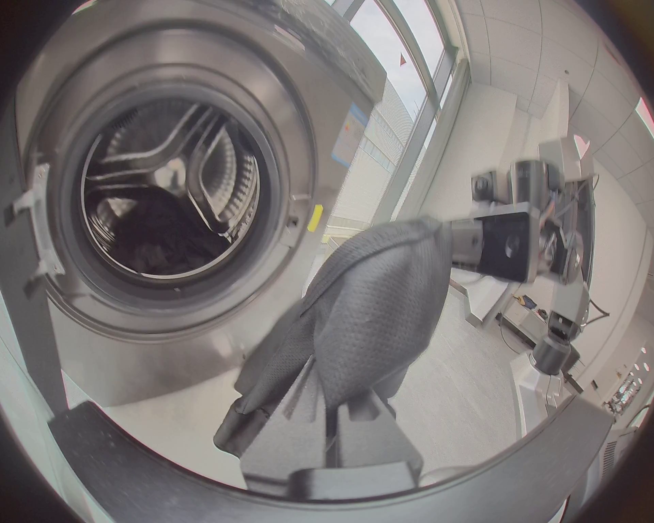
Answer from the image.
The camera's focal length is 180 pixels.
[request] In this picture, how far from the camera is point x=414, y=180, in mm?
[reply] 1742
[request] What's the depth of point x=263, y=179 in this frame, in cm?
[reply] 25.8
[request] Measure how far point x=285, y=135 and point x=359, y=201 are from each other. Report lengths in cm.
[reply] 148.1
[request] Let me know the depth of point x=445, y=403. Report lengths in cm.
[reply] 54.5
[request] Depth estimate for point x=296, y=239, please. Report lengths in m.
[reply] 0.359
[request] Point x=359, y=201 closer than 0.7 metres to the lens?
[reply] no
